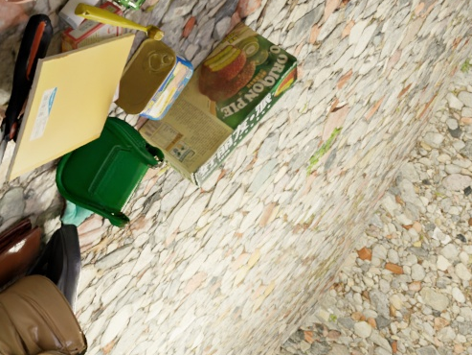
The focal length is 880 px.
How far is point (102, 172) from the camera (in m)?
1.132
